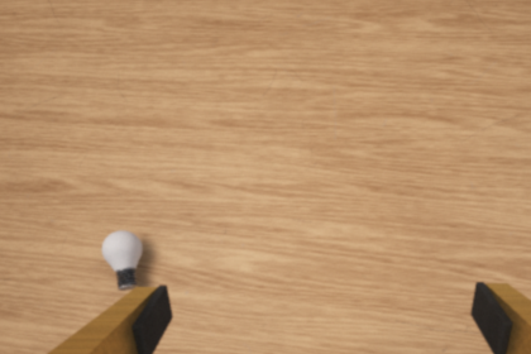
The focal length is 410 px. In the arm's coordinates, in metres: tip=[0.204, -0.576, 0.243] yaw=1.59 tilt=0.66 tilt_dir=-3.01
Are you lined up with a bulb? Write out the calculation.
Bulb: at (123, 257)
Where the gripper would land if lowered vertically: (344, 318)
Error right in the image ≈ -0.159 m
Error up in the image ≈ 0.045 m
Image right, in the arm's axes = (cos(yaw), sin(yaw)) = (cos(1.59), sin(1.59)) = (-0.019, 1.000)
Image up, in the arm's axes = (-sin(yaw), cos(yaw)) = (-1.000, -0.019)
Move = error right × image right + error up × image up = -0.159 × (-0.019, 1.000) + 0.045 × (-1.000, -0.019) = (-0.042, -0.160) m
New position = tip + move = (0.204, -0.576) + (-0.042, -0.160) = (0.162, -0.736) m
Length of the move = √((-0.042)² + (-0.160)²) = 0.165 m
Lined up (within 0.02 m)? 0.165 ≥ 0.02, so no
